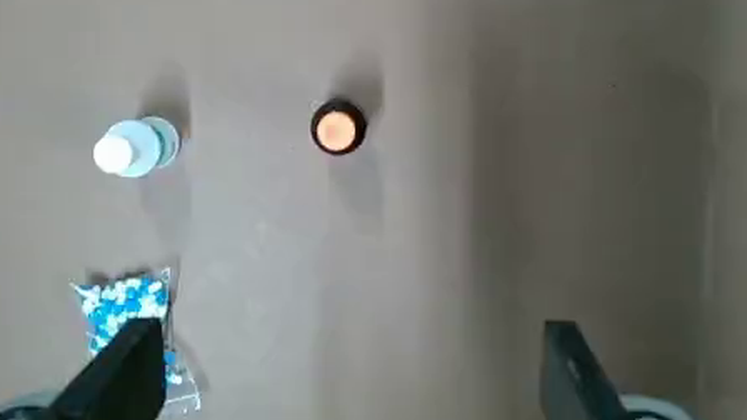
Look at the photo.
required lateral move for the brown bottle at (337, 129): left
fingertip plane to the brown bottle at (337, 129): 342 millimeters
